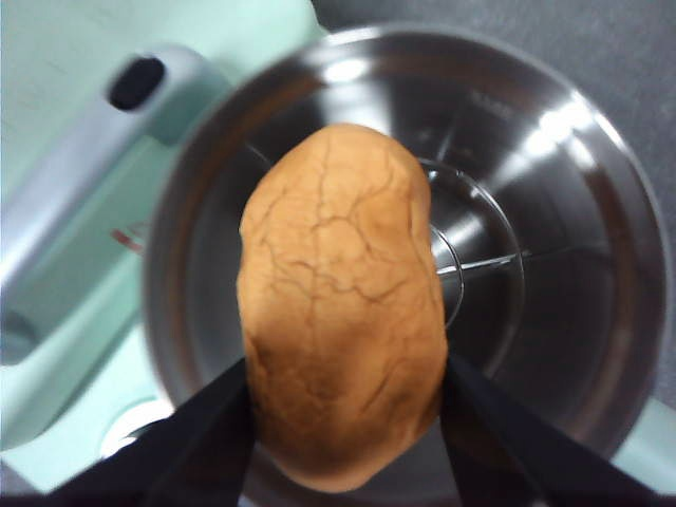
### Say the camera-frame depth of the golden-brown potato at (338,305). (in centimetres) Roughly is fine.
About 10 centimetres

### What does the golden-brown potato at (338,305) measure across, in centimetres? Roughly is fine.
About 5 centimetres

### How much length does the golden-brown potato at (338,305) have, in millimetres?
About 82 millimetres

